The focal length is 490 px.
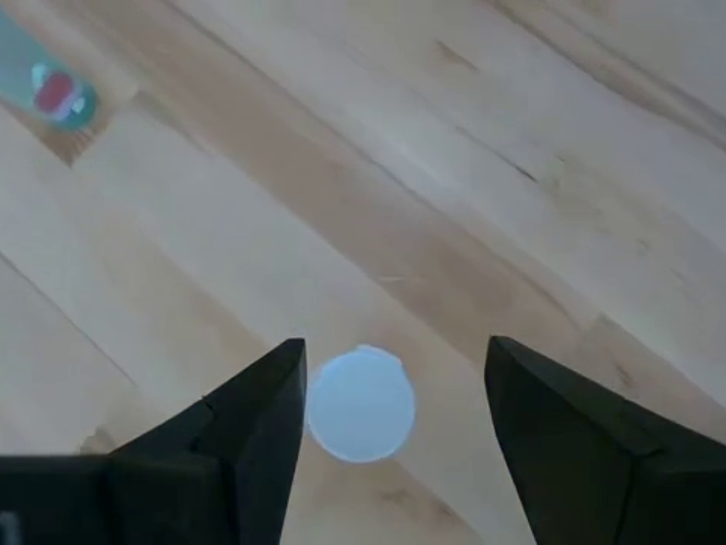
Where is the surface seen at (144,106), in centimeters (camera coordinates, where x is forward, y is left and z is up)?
(19.6, 8.9, 6.7)

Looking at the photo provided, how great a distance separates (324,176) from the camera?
18.9 cm

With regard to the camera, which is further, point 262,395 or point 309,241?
point 309,241

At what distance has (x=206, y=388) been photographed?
0.606 ft

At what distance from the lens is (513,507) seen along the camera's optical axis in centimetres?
17.4

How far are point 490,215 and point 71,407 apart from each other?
0.583 ft

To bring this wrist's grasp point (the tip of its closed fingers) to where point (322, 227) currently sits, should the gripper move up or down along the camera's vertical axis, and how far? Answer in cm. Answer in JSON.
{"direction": "up", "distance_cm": 3.6}

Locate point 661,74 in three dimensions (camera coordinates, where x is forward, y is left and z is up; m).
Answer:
(0.183, -0.111, 0.074)

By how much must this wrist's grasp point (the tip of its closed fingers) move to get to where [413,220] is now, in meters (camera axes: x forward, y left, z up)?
(0.076, -0.011, 0.038)

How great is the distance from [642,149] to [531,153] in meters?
0.040

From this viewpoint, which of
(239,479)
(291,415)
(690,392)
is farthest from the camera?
(690,392)

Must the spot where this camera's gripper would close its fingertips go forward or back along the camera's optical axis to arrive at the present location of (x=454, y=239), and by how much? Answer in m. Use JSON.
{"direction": "forward", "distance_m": 0.074}

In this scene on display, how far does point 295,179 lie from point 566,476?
145 mm

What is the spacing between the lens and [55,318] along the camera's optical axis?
191mm

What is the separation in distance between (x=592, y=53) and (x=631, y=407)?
0.160m

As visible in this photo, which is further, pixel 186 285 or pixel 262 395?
pixel 186 285

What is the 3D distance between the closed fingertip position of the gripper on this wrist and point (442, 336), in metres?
0.074

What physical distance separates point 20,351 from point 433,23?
20.9 centimetres

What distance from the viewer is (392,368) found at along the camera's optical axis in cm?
11.9

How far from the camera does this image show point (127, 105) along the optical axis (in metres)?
0.197

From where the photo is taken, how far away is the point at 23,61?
0.162 meters

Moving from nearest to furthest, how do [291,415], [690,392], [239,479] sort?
[239,479]
[291,415]
[690,392]

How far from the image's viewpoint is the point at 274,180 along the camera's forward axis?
0.623 ft

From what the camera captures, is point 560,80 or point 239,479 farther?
point 560,80

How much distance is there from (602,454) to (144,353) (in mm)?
170

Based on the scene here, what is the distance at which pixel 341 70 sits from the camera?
19.2 centimetres

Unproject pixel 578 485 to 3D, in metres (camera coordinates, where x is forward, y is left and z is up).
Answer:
(0.070, -0.030, -0.030)
